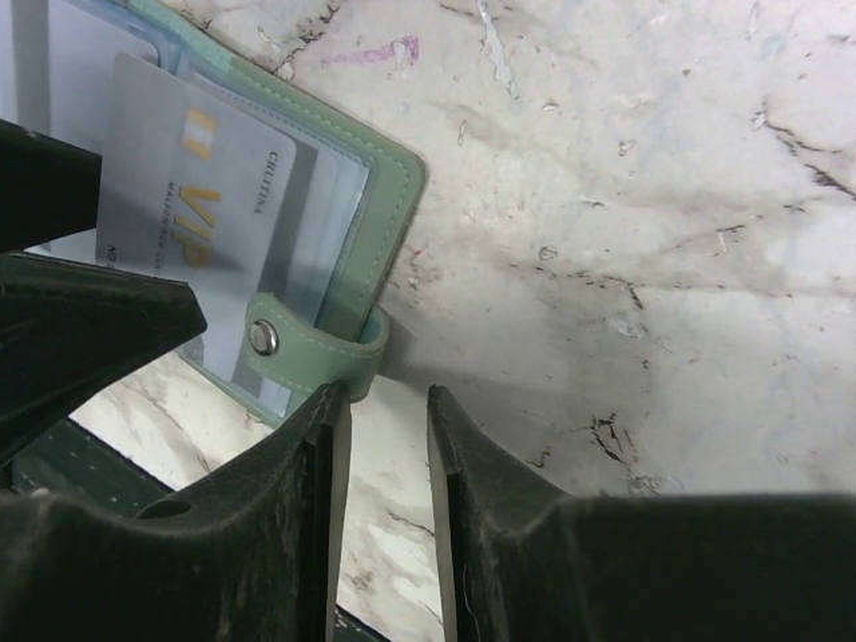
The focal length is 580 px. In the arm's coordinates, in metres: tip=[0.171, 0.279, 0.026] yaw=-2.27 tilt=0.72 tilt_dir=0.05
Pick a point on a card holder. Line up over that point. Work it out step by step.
Card holder: at (314, 335)
Going straight down, the gripper lands at: (412, 378)
Error right in the picture ≈ -0.016 m
Error up in the picture ≈ 0.017 m
Picture right, in the arm's axes = (cos(yaw), sin(yaw)) = (cos(-2.27), sin(-2.27)) = (-0.644, -0.765)
Picture up, in the arm's axes = (-sin(yaw), cos(yaw)) = (0.765, -0.644)
Move = error right × picture right + error up × picture up = -0.016 × (-0.644, -0.765) + 0.017 × (0.765, -0.644) = (0.023, 0.001) m
Target = tip + move = (0.171, 0.279) + (0.023, 0.001) = (0.194, 0.280) m
Distance to move = √(0.023² + 0.001²) = 0.023 m
Lined up to begin with (within 0.02 m)? 0.023 ≥ 0.02, so no
